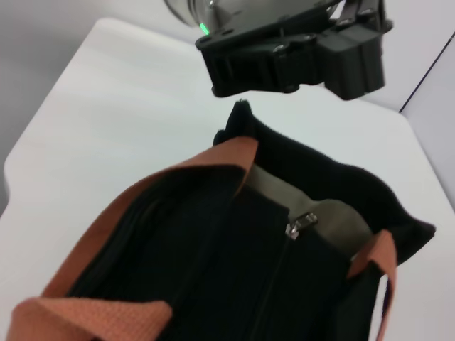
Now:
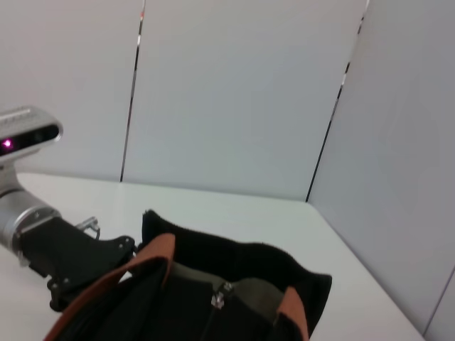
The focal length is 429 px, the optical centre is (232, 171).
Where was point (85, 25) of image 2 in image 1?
out of view
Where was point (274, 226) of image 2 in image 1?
[358, 134]
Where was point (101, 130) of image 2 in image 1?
out of view
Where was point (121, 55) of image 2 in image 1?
out of view
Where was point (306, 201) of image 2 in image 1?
[400, 112]
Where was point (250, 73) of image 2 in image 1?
out of view
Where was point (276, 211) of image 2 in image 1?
[364, 117]
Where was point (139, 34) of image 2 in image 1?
out of view
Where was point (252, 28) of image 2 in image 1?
out of view
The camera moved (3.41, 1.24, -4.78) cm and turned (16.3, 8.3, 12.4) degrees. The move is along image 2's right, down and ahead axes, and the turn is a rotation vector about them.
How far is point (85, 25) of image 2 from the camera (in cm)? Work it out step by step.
Match in image 1: out of view, so can't triangulate
Depth by eye ~ 72.0 cm
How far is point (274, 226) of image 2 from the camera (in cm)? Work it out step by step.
Match in image 1: (358, 134)
Lens distortion: small
Corrected for the turn = (358, 134) rotated by (-16.3, -8.3, -12.4) degrees = (296, 236)
Disparity in x = 296 - 274 = 22 px
Pixels from centre = 296 - 232 = 64 px
Depth = (focal length * move right - pixels from centre * move ahead) / disparity = (429 * 3.41 - 64 * (-4.78)) / 22 = (1462.89 - (-305.92)) / 22 = 1768.81 / 22 = 80.4 cm
